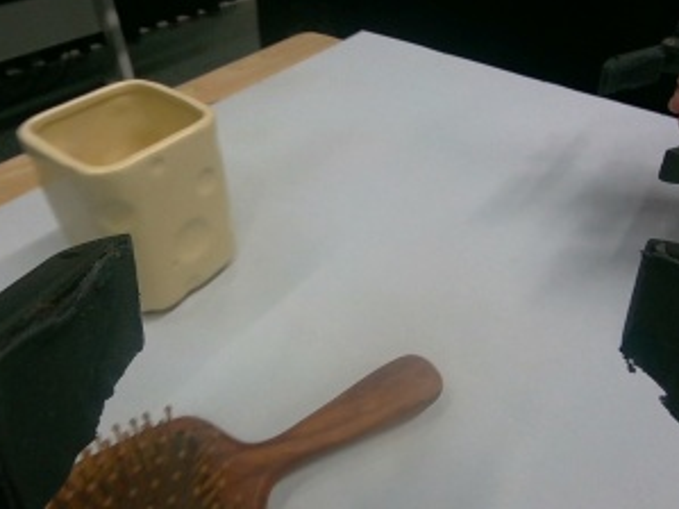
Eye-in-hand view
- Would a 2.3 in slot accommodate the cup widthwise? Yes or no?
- No
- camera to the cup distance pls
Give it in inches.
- 9.9 in
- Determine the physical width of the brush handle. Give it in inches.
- 0.8 in
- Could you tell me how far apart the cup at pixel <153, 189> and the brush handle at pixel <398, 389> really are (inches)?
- 6.4 in
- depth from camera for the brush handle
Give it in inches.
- 9.9 in
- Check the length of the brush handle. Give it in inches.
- 4.0 in
